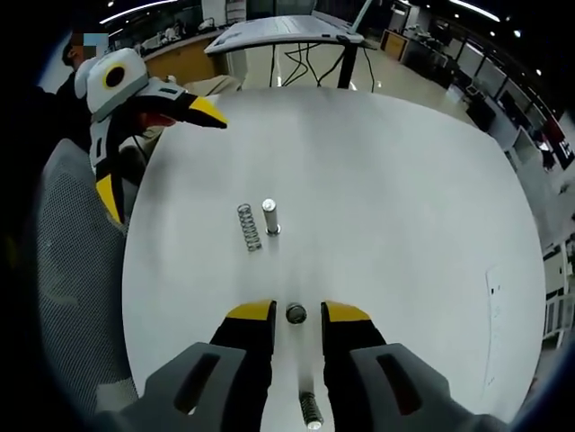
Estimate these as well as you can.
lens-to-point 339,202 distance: 234 millimetres.
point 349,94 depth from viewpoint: 355 millimetres.
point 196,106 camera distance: 157 millimetres.
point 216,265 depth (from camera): 194 millimetres.
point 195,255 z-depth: 196 millimetres.
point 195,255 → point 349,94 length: 437 millimetres.
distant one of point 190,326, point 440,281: Point 440,281.
